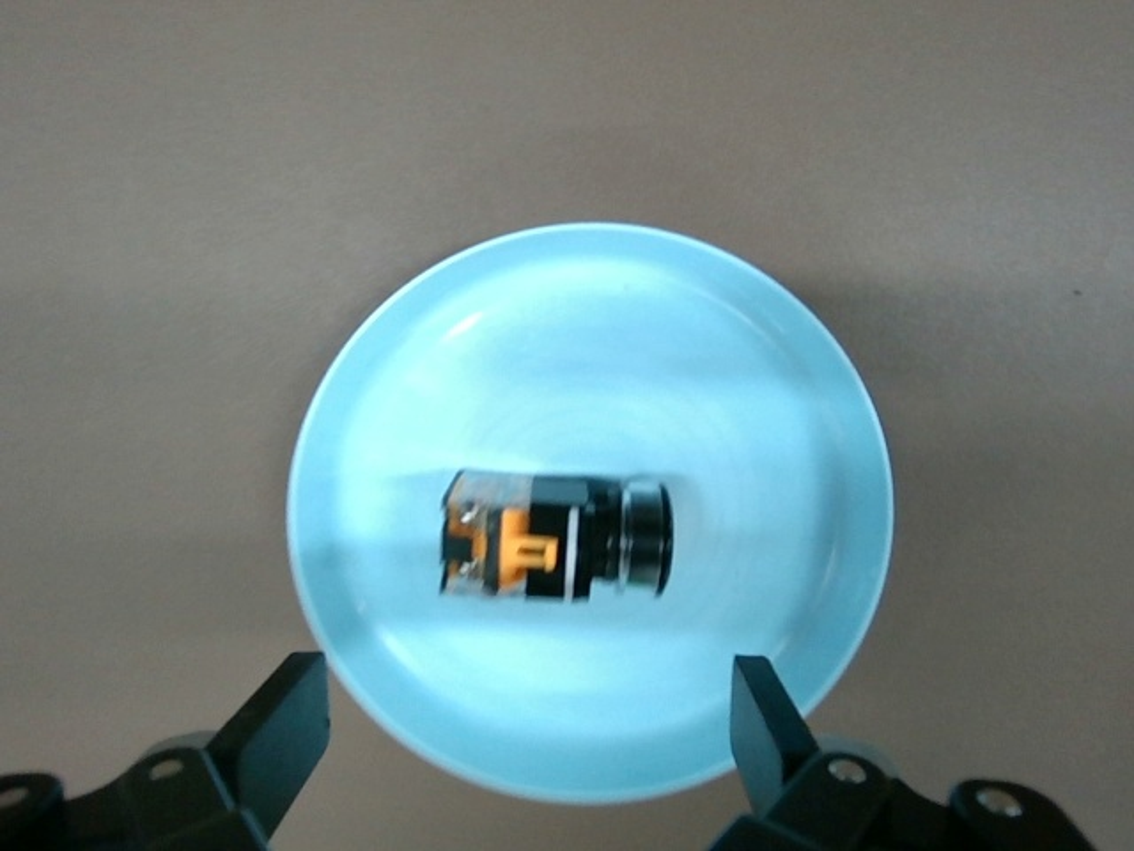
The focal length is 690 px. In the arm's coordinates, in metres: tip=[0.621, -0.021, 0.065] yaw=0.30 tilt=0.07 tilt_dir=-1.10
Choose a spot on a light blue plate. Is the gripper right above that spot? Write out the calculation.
Light blue plate: at (599, 350)
Where the gripper would land: (539, 590)
Offset right in the image ≈ 0.021 m
Offset up in the image ≈ 0.079 m
Image right, in the arm's axes = (cos(yaw), sin(yaw)) = (cos(0.30), sin(0.30)) = (0.955, 0.296)
Image up, in the arm's axes = (-sin(yaw), cos(yaw)) = (-0.296, 0.955)
Move = offset right * image right + offset up * image up = 0.021 * (0.955, 0.296) + 0.079 * (-0.296, 0.955) = (-0.003, 0.082) m
Goal = tip + move = (0.621, -0.021) + (-0.003, 0.082) = (0.618, 0.061) m
Length of the move = sqrt((-0.003)^2 + 0.082^2) = 0.082 m
Lined up (within 0.02 m)? 0.082 >= 0.02, so no
